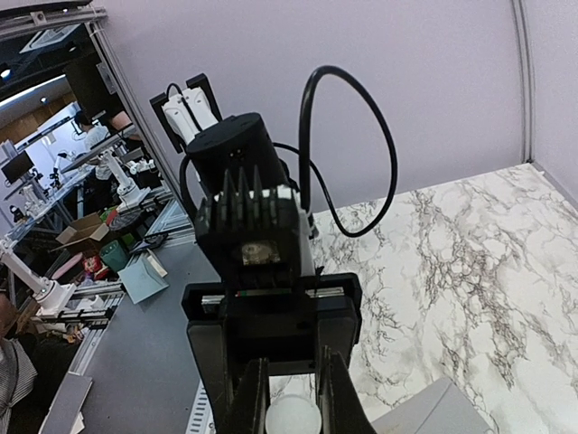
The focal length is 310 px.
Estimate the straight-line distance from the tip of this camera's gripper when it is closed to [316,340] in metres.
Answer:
0.055

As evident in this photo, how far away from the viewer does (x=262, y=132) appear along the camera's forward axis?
0.198 metres

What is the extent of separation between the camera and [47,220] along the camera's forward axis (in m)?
2.734

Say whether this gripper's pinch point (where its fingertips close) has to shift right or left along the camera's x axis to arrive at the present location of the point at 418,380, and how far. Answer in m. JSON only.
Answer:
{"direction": "right", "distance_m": 0.200}

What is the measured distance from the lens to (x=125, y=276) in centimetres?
87.1

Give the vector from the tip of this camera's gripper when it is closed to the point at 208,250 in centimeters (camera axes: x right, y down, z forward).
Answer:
(-2.8, -3.9, 1.6)

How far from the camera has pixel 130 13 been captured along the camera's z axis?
0.605m

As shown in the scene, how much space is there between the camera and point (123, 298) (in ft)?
2.682

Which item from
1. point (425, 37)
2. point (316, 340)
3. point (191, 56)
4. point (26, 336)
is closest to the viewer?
point (316, 340)

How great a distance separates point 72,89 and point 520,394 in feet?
4.249

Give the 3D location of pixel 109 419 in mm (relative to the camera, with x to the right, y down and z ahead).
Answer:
(-354, 419, 480)

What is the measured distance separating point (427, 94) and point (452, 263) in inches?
16.32

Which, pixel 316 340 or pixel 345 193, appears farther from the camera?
pixel 345 193

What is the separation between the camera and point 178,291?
763 millimetres

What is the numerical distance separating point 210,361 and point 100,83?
0.998 metres

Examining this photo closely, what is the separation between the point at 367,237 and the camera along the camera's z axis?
68.3cm

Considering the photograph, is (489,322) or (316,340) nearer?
(316,340)

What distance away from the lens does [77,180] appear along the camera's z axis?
307.3 cm

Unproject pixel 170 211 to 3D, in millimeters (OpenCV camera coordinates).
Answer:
(-453, -16, 1217)

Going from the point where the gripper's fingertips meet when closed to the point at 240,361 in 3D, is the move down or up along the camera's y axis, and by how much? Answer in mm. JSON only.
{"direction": "down", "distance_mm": 26}

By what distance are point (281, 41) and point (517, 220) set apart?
2.160 feet

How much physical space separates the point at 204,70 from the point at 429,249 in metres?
0.653

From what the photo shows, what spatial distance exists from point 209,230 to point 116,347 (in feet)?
2.461

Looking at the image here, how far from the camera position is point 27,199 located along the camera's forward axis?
2.400 metres

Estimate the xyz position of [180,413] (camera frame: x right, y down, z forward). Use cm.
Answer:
(-18.2, 35.6, 46.3)

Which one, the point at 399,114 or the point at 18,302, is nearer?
the point at 399,114

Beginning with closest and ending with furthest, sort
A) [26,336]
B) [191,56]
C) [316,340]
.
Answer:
[316,340]
[191,56]
[26,336]
